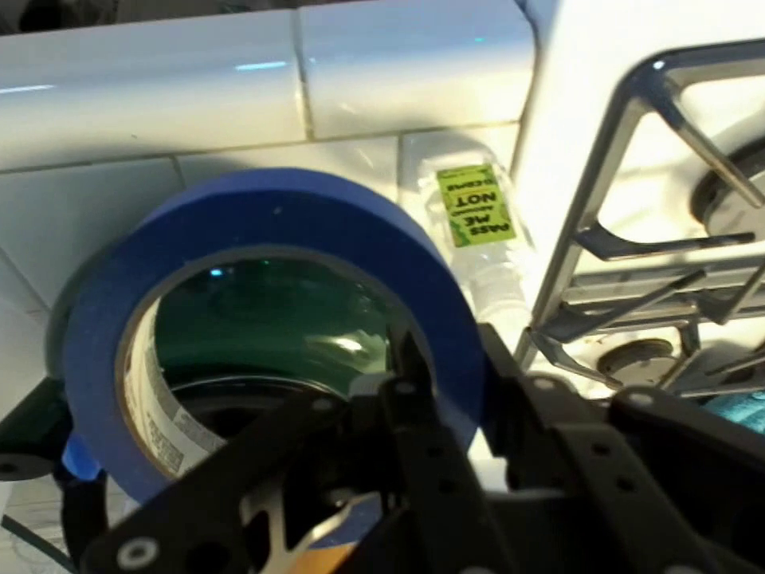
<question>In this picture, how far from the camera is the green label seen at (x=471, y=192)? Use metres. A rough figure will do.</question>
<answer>0.29</answer>
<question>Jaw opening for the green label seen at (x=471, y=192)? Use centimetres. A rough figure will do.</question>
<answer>3</answer>
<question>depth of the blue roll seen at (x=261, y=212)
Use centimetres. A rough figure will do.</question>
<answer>12</answer>
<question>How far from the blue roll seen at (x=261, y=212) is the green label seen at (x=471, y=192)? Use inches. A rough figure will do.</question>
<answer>7</answer>
